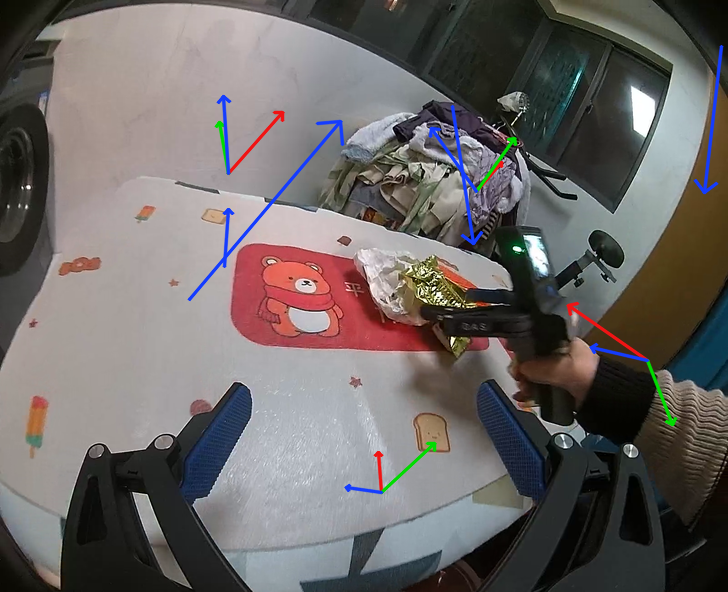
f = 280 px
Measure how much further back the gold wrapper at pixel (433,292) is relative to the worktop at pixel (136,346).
166 millimetres.

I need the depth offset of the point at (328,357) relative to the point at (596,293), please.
-806 millimetres.

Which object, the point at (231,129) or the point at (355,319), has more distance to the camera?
The point at (231,129).

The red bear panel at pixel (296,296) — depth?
322 millimetres.

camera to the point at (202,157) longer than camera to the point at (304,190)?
No.

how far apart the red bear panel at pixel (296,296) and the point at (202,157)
897 millimetres.

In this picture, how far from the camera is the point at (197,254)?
300 millimetres.

